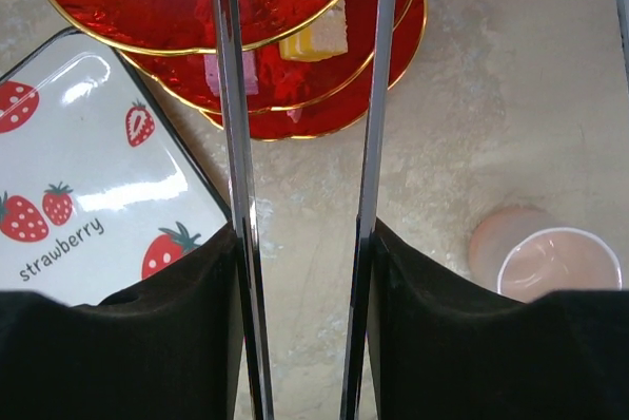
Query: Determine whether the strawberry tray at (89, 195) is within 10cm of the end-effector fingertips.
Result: nope
